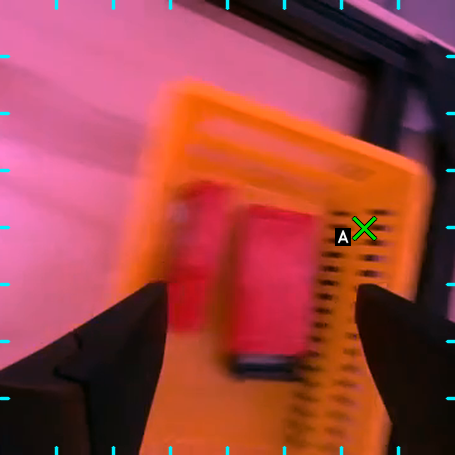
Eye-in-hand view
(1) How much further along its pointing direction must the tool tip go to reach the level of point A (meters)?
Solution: 0.085 m.
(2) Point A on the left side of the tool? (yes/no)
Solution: No.
